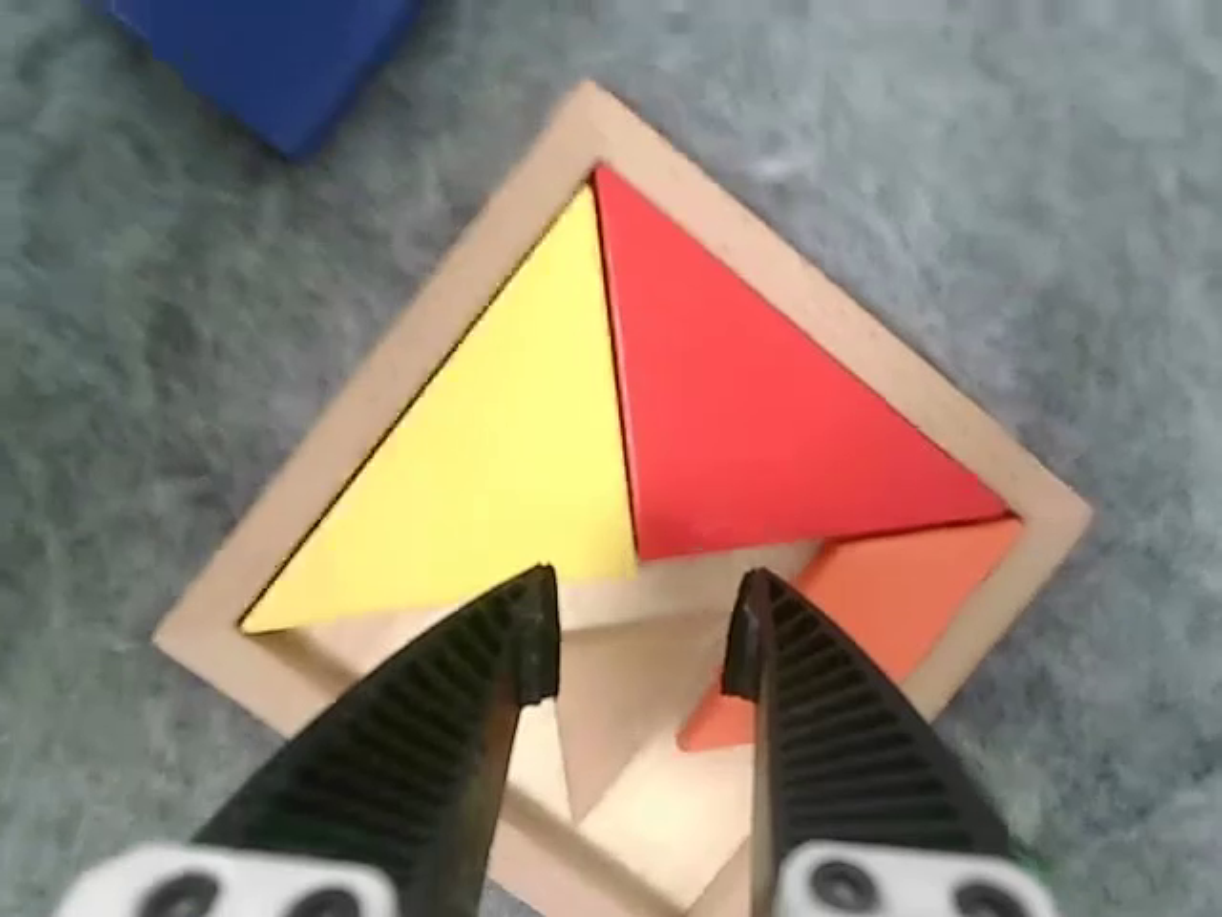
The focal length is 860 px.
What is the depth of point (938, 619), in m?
0.16
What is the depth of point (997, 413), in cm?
16.1
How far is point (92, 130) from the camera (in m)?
0.14
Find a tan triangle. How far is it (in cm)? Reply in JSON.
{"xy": [625, 677], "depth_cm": 15.8}
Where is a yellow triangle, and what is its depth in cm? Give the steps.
Position in the image: (499, 476)
Edge pixels: (410, 405), (625, 574)
Size in the image = √((625 - 410)² + (574 - 405)²) = 273 px
Actual size ≈ 4.6 cm
Depth = focal length · actual size / size in the image = 860 · 4.6 / 273 = 14.5 cm
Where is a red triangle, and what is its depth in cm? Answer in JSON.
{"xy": [760, 444], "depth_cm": 15.1}
